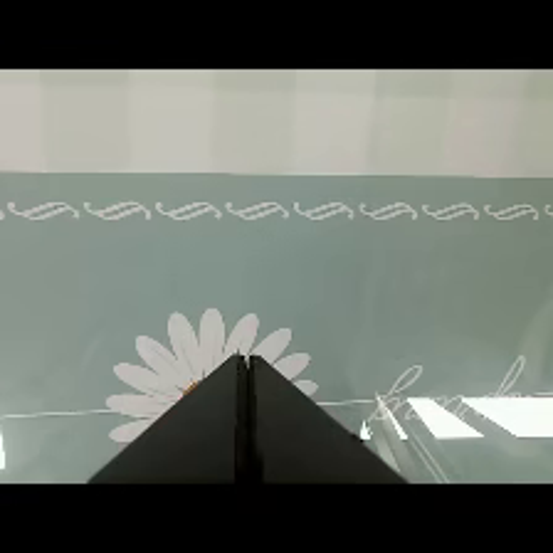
The camera is separated from point <174, 304> by 31.3 centimeters.
Checking point <546, 292> against point <401, 87>, the farther from the camera turns out to be point <546, 292>.
Point <522, 149> is at a depth of 31.3 centimeters.
In the real scene, point <43, 119> and point <104, 282> are separated by 8.4 centimeters, point to point.
The distance between the lens and point <43, 119> is 27.4 centimeters.
Relative to the camera, point <156, 297> sits at a depth of 31.0 centimeters.
The z-distance from the camera to point <104, 282> is 30.4 centimeters.
